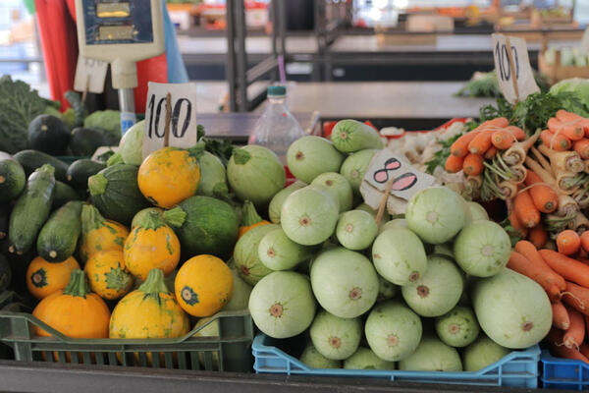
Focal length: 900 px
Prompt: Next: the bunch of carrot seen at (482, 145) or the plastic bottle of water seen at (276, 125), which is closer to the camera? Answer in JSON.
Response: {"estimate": "bunch of carrot"}

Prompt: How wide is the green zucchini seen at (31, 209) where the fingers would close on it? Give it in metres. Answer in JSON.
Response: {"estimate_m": 0.05}

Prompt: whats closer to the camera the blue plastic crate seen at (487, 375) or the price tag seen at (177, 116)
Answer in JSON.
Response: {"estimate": "blue plastic crate"}

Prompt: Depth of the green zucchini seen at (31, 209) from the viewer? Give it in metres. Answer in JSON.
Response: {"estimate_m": 1.38}

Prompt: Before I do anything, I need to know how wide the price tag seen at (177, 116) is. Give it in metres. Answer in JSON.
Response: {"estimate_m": 0.08}

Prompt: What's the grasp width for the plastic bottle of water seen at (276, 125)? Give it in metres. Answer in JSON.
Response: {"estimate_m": 0.10}

